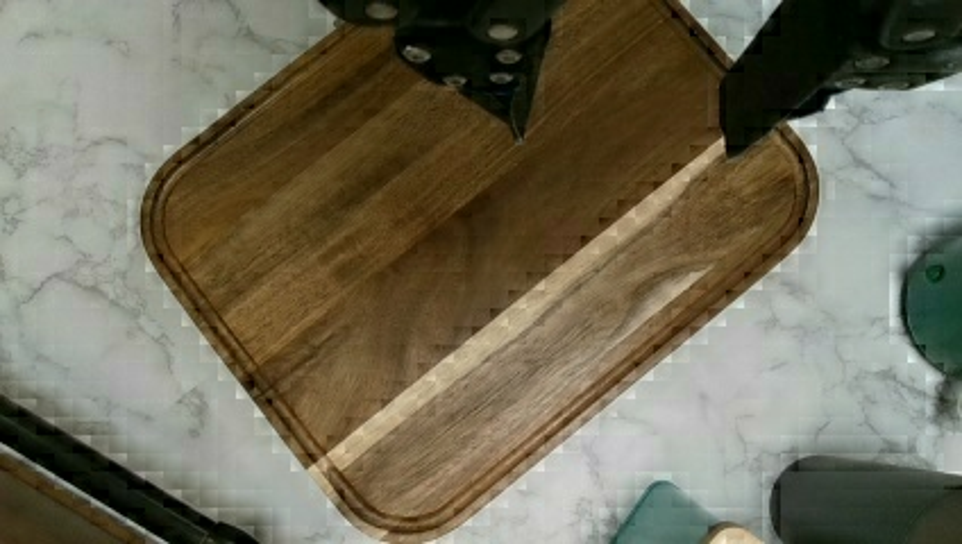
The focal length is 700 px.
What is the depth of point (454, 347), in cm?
46.3
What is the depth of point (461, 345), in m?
0.463
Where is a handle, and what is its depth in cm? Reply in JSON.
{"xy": [103, 481], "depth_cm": 38.9}
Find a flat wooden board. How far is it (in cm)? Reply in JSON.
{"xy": [477, 282], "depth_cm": 46.8}
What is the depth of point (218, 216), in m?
0.475
